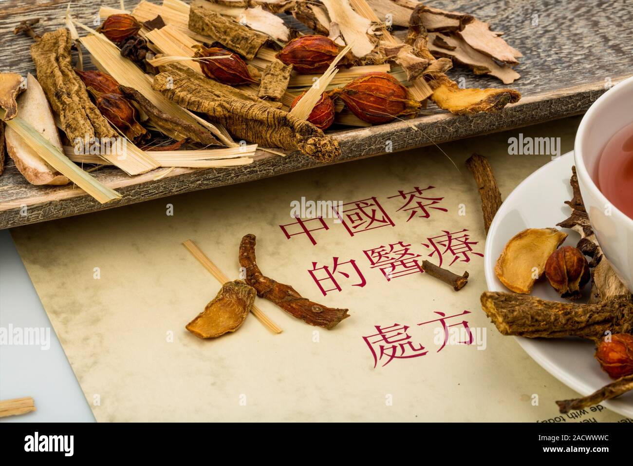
[INFO] larger by longest dimension, the dried root slice at (250, 118) vs the dried flower pod at (377, 98): dried root slice
[INFO] estimated depth of the pale yellow root slice at (44, 126) (inches): 14
[INFO] the dried root stick at (285, 291) observed depth (inches): 14
[INFO] depth of the dried flower pod at (377, 98) (inches): 14
[INFO] the dried root slice at (250, 118) distance to camera (inches): 14
